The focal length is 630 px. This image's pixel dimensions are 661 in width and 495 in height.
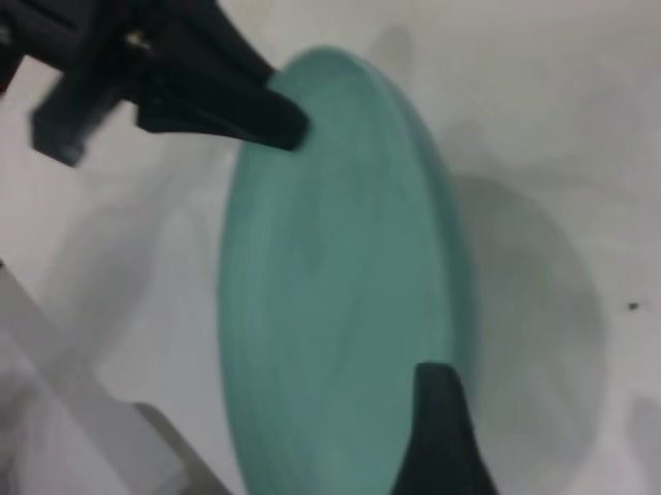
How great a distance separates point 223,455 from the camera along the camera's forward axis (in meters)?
0.437

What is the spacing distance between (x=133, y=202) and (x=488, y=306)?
0.333m

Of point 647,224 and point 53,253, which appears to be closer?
point 647,224

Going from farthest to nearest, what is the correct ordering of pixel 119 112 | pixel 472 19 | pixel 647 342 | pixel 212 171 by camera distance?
pixel 119 112 → pixel 212 171 → pixel 472 19 → pixel 647 342

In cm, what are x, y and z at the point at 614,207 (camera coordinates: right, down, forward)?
(15.4, -2.4, 33.7)

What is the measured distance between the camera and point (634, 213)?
331mm

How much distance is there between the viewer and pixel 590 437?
0.318m

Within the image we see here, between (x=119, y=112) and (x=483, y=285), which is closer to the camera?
(x=483, y=285)

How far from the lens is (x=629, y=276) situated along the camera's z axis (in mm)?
325

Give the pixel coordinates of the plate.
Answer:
[331,277]

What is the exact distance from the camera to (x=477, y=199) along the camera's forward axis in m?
0.380

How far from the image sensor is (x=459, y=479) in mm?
86

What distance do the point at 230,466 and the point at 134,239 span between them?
216 millimetres

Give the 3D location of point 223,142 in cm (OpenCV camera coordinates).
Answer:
(-8.2, -8.9, 51.0)

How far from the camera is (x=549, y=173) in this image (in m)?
0.360

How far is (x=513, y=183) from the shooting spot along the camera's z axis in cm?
37.0

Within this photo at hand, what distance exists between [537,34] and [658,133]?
0.098 metres

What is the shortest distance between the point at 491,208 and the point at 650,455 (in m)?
0.153
